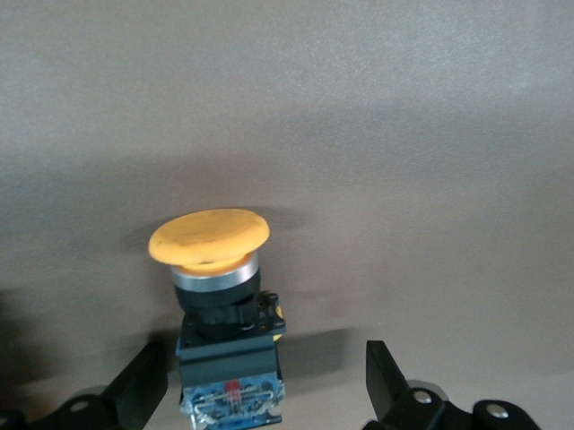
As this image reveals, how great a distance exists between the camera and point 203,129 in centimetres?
12.3

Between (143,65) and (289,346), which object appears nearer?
(143,65)

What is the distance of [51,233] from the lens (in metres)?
0.12

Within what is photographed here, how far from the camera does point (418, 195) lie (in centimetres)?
14.6

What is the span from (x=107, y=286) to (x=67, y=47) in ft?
0.27

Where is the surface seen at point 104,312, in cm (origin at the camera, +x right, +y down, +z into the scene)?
(-7.2, 3.6, 13.4)

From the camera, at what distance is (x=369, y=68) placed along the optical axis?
0.423 ft

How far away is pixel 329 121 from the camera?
0.430 feet

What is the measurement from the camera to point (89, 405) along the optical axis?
4.05 inches

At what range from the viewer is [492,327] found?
0.17m

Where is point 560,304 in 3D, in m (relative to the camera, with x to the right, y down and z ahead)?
(0.140, 0.044, 0.177)

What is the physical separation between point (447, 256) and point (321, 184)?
6.9 centimetres

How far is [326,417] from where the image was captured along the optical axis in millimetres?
167

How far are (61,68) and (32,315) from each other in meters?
0.09

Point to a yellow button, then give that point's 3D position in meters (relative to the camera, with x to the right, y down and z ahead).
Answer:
[211,239], at (-0.024, 0.006, 0.108)

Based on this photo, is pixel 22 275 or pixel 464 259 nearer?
pixel 22 275

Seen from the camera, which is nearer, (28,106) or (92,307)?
(28,106)

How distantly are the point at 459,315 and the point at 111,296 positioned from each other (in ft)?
0.51
